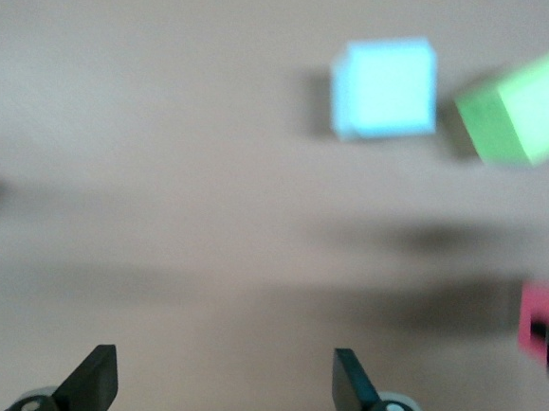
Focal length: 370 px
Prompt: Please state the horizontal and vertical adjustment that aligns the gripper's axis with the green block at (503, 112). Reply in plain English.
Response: Shift 7.9 inches right and 5.5 inches up.

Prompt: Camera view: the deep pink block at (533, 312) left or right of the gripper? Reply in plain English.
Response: Right!

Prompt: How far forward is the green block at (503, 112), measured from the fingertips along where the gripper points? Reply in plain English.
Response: I'd say 4.8 inches.

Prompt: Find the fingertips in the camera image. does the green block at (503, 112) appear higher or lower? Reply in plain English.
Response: In the camera image, the green block at (503, 112) appears higher than the fingertips.

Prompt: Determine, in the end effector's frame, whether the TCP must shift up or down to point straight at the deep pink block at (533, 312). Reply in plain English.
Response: Go down.

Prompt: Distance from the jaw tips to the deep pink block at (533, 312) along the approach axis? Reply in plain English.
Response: 6.6 inches or so.

